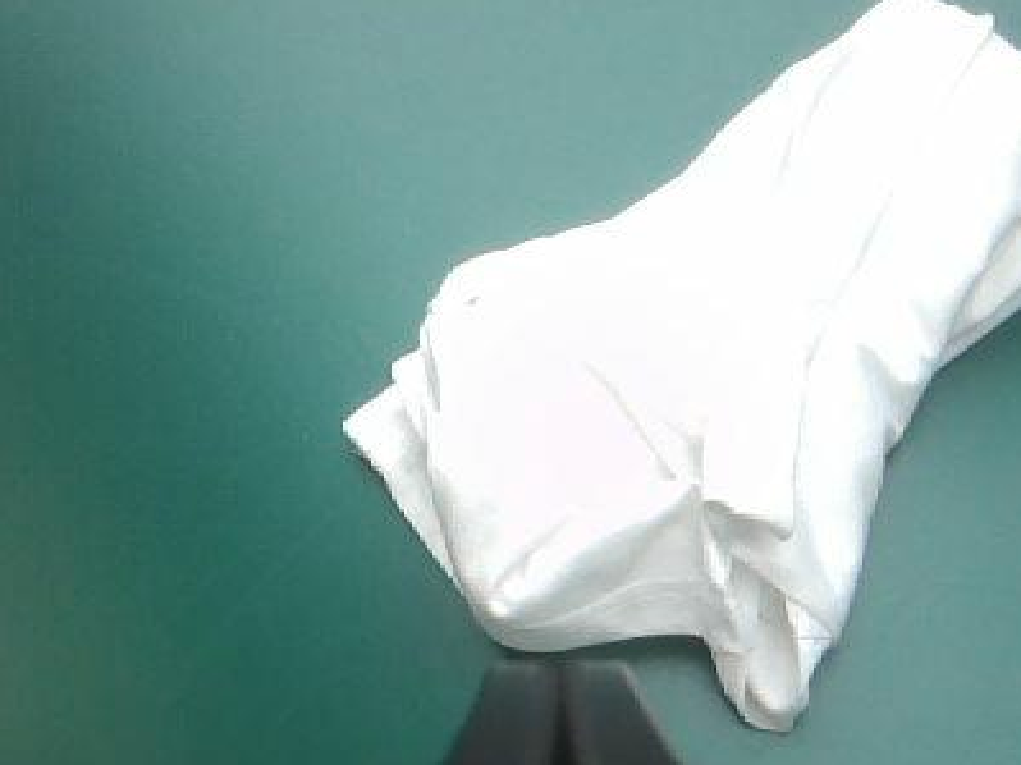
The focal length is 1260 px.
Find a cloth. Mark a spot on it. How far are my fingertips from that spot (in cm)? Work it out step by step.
Where the fingertips would meet: at (571, 753), depth ≈ 12.0 cm
Cloth: at (643, 418), depth ≈ 44.2 cm
Ahead = object depth − fingertip depth = 44.2 − 12.0 = 32.2 cm
Right of the fingertips ≈ 2.9 cm
Down from the fingertips ≈ -3.2 cm
Straight-line distance = √(ahead² + right² + down²) = √(32.2² + 2.9² + (-3.2)²) = 32.5 cm
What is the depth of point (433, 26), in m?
0.54
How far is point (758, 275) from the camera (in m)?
0.46
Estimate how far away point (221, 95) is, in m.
0.54
